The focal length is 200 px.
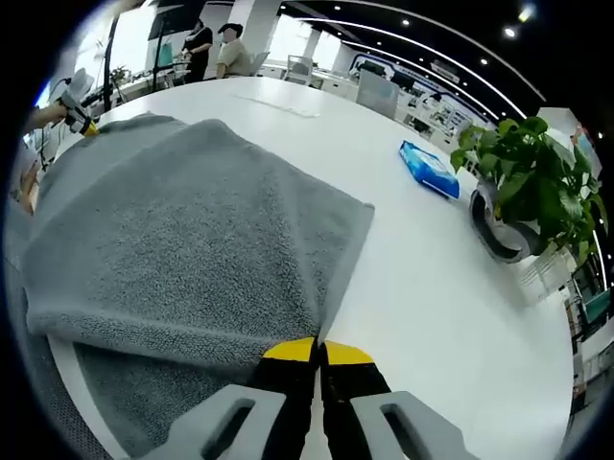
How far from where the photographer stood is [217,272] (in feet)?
0.39

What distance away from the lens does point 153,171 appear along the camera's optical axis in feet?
0.44

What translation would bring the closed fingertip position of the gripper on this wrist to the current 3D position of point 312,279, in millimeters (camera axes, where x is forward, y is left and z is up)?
(6, 13, 30)

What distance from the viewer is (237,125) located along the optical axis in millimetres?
290

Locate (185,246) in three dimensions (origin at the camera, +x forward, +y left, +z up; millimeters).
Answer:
(117, 88, -4)

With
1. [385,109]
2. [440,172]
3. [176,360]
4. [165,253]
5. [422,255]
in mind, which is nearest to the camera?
[176,360]

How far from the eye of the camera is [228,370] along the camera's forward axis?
0.09 meters

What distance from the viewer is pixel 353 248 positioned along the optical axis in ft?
0.54

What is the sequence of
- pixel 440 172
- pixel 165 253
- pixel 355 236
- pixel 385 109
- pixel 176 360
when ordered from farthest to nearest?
1. pixel 385 109
2. pixel 440 172
3. pixel 355 236
4. pixel 165 253
5. pixel 176 360

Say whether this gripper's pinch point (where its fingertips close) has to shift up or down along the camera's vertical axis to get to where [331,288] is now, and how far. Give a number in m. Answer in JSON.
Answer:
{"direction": "up", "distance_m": 0.023}

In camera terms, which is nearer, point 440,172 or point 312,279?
point 312,279

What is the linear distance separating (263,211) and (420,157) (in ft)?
1.20

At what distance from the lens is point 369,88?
1190 mm

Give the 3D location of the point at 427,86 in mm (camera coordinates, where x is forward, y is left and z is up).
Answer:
(3465, -2939, 4056)

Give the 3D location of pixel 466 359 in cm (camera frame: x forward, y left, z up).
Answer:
(12.6, -14.5, -11.3)

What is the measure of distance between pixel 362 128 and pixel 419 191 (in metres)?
0.28

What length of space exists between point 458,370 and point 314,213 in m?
0.20

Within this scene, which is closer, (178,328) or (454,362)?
(178,328)

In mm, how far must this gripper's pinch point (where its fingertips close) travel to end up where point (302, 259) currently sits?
49

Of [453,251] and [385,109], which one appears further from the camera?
[385,109]

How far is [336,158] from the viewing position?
288 mm

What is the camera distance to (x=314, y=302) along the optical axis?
4.90 inches

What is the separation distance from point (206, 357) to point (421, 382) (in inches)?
5.79

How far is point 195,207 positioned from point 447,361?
0.806 ft

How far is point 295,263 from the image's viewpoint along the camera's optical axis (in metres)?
0.13

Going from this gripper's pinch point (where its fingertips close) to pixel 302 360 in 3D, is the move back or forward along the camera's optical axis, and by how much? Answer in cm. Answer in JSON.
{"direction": "back", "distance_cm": 4.9}

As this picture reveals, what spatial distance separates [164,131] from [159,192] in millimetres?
187
